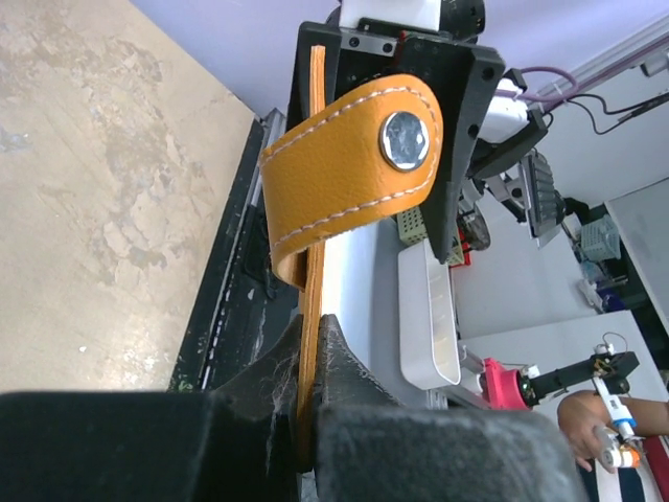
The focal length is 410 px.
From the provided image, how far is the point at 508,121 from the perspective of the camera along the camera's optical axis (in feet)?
1.63

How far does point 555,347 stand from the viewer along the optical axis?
7.765 feet

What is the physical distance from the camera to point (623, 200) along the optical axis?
2.92m

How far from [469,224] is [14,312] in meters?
1.86

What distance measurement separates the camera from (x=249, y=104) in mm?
821

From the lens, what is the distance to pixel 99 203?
0.47 meters

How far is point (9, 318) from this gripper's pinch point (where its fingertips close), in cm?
36.1

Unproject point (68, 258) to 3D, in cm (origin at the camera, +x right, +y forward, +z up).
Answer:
(-28.3, 42.0, -0.4)

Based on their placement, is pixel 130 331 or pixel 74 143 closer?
pixel 130 331

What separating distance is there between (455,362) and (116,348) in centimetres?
63.8

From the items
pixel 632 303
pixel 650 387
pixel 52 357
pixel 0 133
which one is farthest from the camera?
pixel 632 303

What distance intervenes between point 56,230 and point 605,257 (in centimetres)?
314.2

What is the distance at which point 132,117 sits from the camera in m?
0.55

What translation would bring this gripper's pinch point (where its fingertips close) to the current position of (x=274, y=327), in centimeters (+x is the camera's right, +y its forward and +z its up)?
(-8.8, 44.8, -8.2)

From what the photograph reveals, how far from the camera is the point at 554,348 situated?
2.37m

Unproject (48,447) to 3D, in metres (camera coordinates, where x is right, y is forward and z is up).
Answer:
(-0.022, 0.030, -0.014)

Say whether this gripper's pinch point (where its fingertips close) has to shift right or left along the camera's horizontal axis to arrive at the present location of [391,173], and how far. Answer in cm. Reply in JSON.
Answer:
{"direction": "right", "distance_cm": 1.9}

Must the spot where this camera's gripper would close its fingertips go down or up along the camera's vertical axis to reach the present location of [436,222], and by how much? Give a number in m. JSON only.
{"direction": "up", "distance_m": 0.045}

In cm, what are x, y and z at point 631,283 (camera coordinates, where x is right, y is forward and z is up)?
(188.2, 259.1, -18.9)

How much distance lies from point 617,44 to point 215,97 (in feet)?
2.29

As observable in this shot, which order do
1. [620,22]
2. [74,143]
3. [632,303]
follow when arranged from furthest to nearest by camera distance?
[632,303] → [620,22] → [74,143]

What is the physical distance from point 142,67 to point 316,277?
2.108 ft

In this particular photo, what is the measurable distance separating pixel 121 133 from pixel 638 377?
8.188ft

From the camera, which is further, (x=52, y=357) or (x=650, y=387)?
(x=650, y=387)

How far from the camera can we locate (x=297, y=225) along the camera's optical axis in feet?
0.31

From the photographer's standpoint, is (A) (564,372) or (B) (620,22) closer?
(B) (620,22)

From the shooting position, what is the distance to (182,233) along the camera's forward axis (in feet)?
1.79
